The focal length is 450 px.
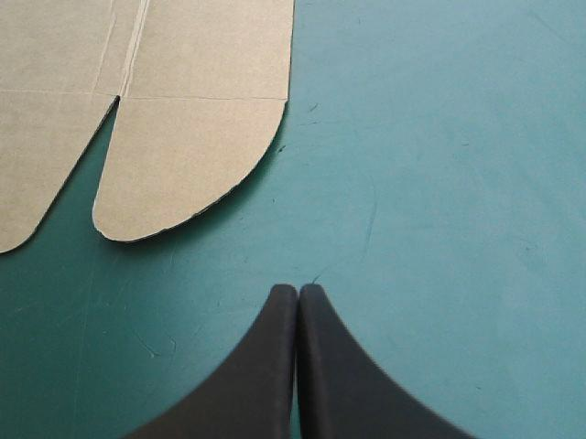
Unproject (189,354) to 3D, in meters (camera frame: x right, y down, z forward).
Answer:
(-0.048, 0.073, 0.212)

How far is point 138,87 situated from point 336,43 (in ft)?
0.41

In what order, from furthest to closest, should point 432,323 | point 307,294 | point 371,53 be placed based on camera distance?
1. point 371,53
2. point 432,323
3. point 307,294

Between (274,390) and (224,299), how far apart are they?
154mm

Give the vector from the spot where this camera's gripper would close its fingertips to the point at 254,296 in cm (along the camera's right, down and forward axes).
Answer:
(-2.0, 1.6, 9.9)

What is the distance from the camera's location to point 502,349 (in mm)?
206

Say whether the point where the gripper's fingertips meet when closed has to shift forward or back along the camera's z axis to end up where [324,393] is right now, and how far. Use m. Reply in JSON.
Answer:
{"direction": "back", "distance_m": 0.051}

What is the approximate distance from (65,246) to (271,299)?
171mm

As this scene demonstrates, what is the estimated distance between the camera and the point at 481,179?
0.793 ft

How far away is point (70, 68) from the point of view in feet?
0.93

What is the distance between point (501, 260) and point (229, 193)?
0.14 metres

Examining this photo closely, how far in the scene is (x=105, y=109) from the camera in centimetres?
26.9

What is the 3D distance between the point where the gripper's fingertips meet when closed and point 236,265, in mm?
110

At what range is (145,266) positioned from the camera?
0.23m

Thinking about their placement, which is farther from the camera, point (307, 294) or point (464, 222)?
point (464, 222)

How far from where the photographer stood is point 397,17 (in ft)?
0.95

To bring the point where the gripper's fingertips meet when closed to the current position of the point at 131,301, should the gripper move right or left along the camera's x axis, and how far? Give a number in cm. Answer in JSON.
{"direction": "left", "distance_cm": 8.0}

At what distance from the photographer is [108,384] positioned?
0.682 ft

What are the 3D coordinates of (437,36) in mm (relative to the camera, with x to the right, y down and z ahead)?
(90, -101, 283)

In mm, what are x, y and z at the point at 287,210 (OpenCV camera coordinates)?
(-2, 7, 239)

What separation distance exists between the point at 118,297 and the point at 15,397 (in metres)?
0.06

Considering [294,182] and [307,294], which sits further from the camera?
[294,182]

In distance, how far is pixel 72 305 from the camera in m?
0.22

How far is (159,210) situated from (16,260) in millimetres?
76

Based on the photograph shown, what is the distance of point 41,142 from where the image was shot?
0.857 feet

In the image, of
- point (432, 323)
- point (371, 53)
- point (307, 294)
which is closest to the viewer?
point (307, 294)

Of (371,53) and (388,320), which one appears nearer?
(388,320)
